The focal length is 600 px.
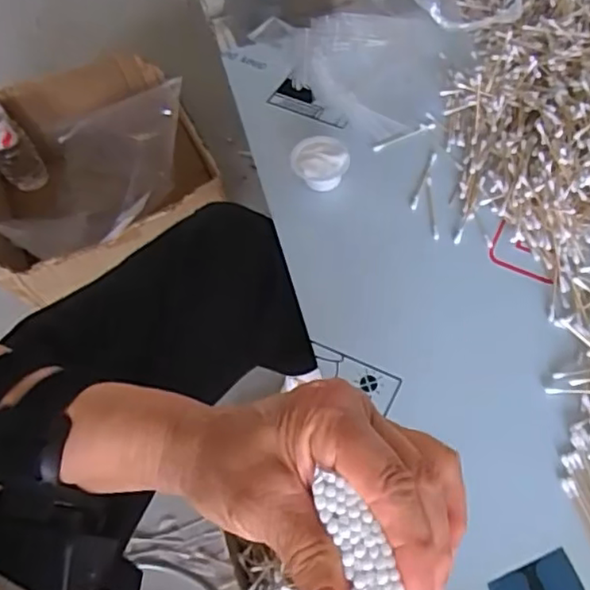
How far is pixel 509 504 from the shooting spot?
42.7 cm

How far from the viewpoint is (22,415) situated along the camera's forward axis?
0.306m

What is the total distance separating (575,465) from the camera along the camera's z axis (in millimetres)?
423

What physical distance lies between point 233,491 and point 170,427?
51 millimetres

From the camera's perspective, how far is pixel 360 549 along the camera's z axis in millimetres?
229

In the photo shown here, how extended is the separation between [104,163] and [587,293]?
924 millimetres

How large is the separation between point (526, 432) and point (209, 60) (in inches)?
51.15

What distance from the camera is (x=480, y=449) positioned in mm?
454

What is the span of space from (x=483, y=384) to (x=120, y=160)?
0.858 meters

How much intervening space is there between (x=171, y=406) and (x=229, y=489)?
0.203 ft

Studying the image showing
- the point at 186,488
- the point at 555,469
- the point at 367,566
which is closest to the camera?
the point at 367,566

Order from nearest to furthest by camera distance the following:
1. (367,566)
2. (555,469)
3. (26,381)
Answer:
(367,566)
(26,381)
(555,469)

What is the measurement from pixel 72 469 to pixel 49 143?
3.452ft

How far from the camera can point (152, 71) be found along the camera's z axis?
3.844 ft

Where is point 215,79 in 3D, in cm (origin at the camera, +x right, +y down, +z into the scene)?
(-18.0, -53.1, 150.8)

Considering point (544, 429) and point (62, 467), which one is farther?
point (544, 429)

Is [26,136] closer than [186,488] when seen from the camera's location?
No

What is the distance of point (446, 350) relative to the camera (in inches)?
19.84

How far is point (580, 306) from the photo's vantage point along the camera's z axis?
47.9 cm

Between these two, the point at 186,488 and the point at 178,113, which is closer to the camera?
the point at 186,488

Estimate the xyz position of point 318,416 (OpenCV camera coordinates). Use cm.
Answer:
(1.2, 4.8, 24.5)

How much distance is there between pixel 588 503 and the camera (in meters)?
0.411

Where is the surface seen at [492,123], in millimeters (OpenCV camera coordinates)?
(200, -172, 570)
